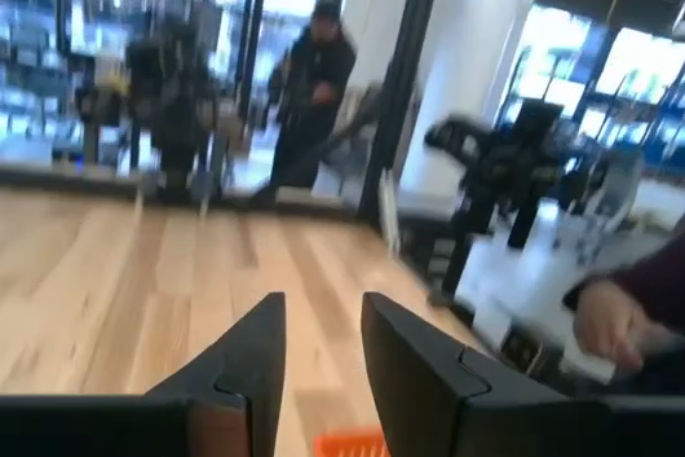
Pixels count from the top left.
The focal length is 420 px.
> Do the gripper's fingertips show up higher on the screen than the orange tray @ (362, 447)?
Yes.
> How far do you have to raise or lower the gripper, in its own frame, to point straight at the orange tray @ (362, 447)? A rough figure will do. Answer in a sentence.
The TCP, moving up or down in gripper coordinates to center on the orange tray @ (362, 447), needs to go 0.15 m down.
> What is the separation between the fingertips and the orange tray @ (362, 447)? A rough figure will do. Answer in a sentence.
The straight-line distance between the gripper tips and the orange tray is 0.18 m.
